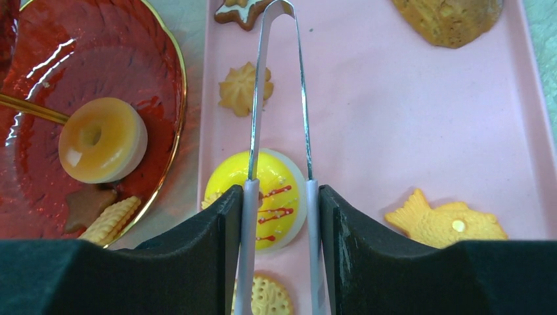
Which side of the orange doughnut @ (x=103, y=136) would I tap, left or right as seen in the image, to move it closer to the brown pastry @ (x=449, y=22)?

left

Reading the photo as a north-up map, which of the orange doughnut or the brown pastry would you reach first when walking in from its southern edge?

the orange doughnut

A crop window starts centred on the image; to move it farther from the orange doughnut, should it slide left or right?

right

If the image is split into two equal columns numbered 0 and 1 from the left, which holds the pink tray @ (x=428, y=115), column 0 or column 1?

column 1

If the goal is to get the brown pastry nearer the photo's vertical midline, should I tap its right or left side?

right

To tow the pink tray @ (x=428, y=115) toward the nearer side edge of the picture, do you pull it left?

no

